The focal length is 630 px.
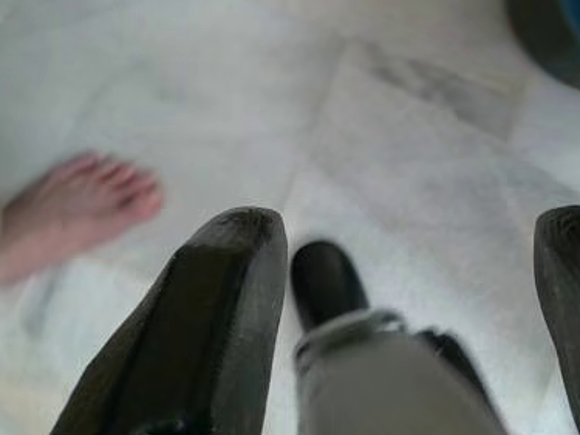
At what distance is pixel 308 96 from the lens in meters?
0.653

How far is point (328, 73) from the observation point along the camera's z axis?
652 millimetres

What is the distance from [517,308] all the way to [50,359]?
47.9 centimetres

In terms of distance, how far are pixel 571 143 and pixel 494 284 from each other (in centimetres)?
17.3

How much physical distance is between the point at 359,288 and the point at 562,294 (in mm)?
550

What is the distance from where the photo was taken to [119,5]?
673mm

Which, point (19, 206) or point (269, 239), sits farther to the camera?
point (19, 206)

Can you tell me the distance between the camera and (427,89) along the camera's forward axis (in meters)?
0.644

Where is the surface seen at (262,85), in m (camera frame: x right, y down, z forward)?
(-0.029, -0.138, 0.657)

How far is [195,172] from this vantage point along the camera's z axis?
2.166 ft

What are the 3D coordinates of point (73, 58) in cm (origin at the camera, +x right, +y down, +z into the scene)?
(-22.6, -16.8, 67.5)

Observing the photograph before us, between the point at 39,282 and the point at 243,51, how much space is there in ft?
1.035

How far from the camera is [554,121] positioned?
63.3 centimetres

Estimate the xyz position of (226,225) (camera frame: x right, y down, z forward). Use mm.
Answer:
(-9, 1, 88)

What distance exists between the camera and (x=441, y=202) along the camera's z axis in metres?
0.638

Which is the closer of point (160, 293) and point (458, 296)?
point (160, 293)

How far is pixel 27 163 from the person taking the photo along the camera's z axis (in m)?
0.674

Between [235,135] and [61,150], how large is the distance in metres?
0.181

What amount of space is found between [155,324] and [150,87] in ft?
2.068

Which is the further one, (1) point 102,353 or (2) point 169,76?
(2) point 169,76

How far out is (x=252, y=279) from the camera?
0.077m
